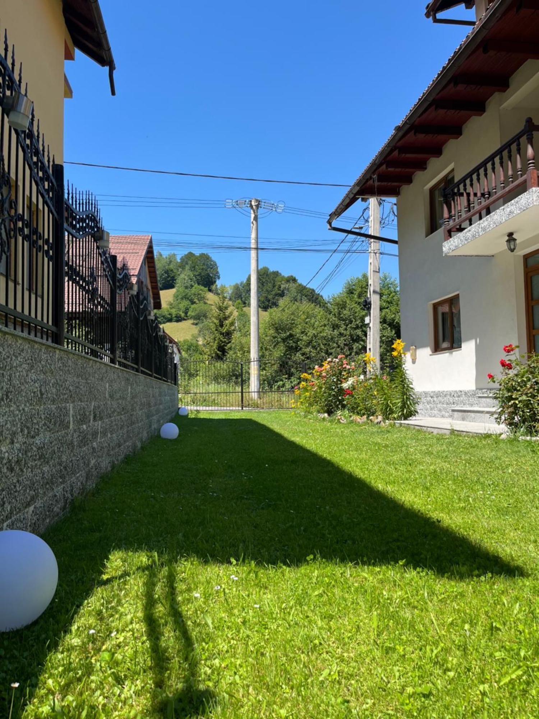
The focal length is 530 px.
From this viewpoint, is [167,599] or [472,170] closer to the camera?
[167,599]

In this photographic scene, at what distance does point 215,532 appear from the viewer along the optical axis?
3.24 meters

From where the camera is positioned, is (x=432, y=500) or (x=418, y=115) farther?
(x=418, y=115)

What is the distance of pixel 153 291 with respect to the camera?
28094 mm

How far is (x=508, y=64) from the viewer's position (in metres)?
8.62

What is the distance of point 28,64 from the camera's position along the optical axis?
748 cm

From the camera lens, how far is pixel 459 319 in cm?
1079

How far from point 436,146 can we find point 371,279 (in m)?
5.17

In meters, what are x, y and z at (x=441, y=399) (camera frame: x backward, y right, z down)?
(-11.25, 3.68, 0.86)

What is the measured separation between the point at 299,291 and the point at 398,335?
34.6 m

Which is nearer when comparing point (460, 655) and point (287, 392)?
point (460, 655)

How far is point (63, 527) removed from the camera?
3.31m

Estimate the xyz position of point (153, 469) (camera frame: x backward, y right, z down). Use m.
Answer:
(-5.66, -1.24, 1.18)

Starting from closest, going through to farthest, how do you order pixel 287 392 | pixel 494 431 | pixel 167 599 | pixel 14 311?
pixel 167 599 → pixel 14 311 → pixel 494 431 → pixel 287 392

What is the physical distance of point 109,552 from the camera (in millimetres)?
2855

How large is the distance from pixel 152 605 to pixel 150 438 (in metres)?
7.07

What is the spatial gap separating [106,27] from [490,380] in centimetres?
860

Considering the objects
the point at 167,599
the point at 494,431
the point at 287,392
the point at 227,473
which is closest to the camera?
the point at 167,599

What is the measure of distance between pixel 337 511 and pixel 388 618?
5.23 ft

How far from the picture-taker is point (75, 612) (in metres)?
2.16

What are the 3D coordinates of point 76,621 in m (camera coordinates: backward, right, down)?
(-2.07, -0.76, 1.03)

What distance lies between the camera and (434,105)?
9570mm

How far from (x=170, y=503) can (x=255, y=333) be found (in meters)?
21.1
